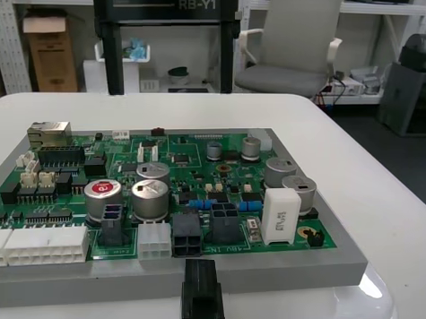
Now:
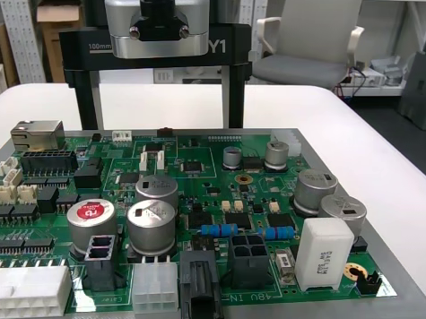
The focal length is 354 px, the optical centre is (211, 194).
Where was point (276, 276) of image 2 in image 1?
[246, 234]
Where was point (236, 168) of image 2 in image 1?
[217, 160]
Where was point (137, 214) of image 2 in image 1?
[139, 189]
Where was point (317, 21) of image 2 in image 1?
[297, 33]
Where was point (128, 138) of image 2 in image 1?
[126, 136]
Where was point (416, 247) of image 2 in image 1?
[381, 235]
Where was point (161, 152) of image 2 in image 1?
[155, 147]
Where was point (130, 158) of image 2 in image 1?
[129, 152]
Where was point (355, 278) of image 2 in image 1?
[306, 236]
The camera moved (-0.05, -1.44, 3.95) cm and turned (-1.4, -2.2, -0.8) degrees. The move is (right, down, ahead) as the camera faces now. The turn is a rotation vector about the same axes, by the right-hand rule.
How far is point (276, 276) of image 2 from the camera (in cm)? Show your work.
Match in image 1: (246, 234)
Lens distortion: small
Corrected for the turn = (246, 234) rotated by (1.4, 2.2, 0.8) degrees = (259, 226)
Disparity in y = 226 - 276 = -50 px
Pixels from centre = 226 - 194 = 32 px
Depth = (focal length · move down - pixels from centre · move ahead) / disparity = (354 · (-1.44) - 32 · 3.95) / (-50) = (-509.76 - 126.4) / (-50) = -636.16 / (-50) = 12.7 cm
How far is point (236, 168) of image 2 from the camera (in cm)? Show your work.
Match in image 1: (217, 160)
Lens distortion: small
Corrected for the turn = (217, 160) rotated by (1.4, 2.2, 0.8) degrees = (231, 151)
Disparity in y = 151 - 168 = -17 px
Pixels from centre = 151 - 194 = -43 px
Depth = (focal length · move down - pixels from centre · move ahead) / disparity = (354 · (-1.44) - (-43) · 3.95) / (-17) = (-509.76 - (-169.85)) / (-17) = -339.91 / (-17) = 20.0 cm
